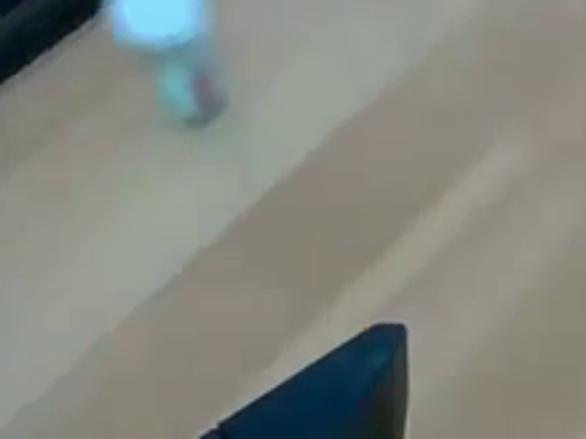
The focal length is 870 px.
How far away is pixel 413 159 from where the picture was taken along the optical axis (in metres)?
0.327

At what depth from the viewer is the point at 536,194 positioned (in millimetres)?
316

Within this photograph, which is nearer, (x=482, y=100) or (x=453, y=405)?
(x=453, y=405)

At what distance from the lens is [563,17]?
1.126 ft

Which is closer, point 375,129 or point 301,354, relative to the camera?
point 301,354

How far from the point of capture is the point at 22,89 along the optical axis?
1.156ft

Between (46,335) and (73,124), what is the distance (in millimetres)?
79

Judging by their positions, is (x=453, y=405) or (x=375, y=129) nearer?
(x=453, y=405)

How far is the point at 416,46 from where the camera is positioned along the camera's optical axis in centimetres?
34.5

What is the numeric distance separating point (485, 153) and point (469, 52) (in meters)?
0.045

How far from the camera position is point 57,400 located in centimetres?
30.9

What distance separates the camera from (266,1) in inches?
14.08

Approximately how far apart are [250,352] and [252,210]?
5.2 cm

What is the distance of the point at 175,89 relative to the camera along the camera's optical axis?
0.320 metres

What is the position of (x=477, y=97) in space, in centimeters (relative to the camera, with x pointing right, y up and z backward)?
(7.2, 4.8, -33.3)

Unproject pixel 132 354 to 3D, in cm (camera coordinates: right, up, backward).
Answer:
(-5.1, -4.5, -31.1)

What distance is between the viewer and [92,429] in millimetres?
304

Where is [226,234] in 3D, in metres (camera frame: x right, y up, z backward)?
(-0.022, -0.005, -0.323)

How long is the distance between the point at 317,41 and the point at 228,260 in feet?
0.312

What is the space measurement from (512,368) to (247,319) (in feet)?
0.306

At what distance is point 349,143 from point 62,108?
105 millimetres
